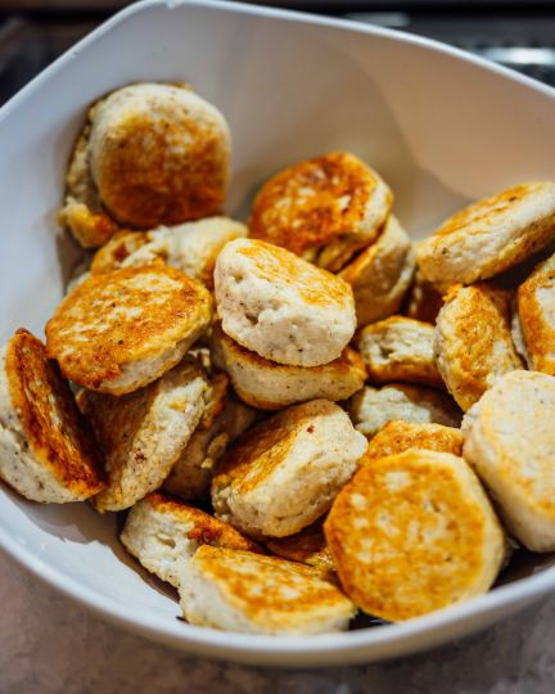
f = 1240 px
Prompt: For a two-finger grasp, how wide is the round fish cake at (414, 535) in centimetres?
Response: Around 5.0 cm, I'd say.

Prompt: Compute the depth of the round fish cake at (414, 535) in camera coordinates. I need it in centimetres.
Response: Estimated at 37.2 cm.

